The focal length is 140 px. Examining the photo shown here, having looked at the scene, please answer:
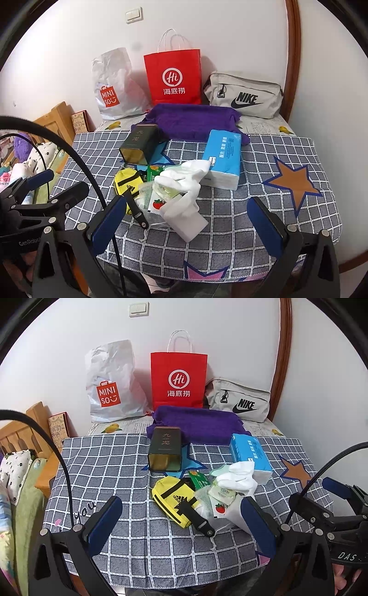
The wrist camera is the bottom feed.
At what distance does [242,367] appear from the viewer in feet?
1.97

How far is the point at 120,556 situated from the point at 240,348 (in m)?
0.93

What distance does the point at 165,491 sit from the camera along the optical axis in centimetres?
28.1

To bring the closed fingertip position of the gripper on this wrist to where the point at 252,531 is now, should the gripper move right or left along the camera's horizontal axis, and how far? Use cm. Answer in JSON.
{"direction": "right", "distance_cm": 5.1}

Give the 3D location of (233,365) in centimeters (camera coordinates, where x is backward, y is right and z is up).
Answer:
(-59.5, 27.5, 48.6)

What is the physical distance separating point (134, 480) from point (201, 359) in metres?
0.51

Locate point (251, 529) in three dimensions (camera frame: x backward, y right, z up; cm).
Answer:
(-8.4, 5.1, -5.3)

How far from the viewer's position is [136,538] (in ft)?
0.75

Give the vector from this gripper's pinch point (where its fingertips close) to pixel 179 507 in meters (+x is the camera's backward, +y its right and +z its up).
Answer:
(-0.125, -0.004, -0.060)

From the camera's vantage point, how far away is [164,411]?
570 mm

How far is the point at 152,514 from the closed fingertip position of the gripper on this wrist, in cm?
16.4

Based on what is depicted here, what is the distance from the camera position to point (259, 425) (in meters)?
0.61

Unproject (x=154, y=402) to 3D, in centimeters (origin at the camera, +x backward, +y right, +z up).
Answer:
(-58.5, -12.1, 24.1)

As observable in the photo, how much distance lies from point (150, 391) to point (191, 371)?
0.23 metres

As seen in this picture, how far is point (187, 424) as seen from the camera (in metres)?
0.53

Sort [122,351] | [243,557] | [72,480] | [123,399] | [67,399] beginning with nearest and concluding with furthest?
[243,557] → [72,480] → [122,351] → [123,399] → [67,399]

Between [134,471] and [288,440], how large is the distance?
62.8 cm

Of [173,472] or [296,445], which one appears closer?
[173,472]

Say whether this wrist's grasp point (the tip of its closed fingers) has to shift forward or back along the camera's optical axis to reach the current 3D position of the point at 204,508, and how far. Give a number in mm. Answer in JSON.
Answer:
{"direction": "forward", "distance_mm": 123}

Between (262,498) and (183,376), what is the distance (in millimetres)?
518

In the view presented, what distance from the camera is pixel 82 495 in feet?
0.90

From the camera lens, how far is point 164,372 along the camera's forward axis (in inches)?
19.37

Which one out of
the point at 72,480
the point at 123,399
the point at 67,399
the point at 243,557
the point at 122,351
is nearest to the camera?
the point at 243,557

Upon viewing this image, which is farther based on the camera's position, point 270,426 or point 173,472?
point 270,426

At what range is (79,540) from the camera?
0.166 ft

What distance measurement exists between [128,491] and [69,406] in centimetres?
71.2

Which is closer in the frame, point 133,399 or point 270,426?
point 133,399
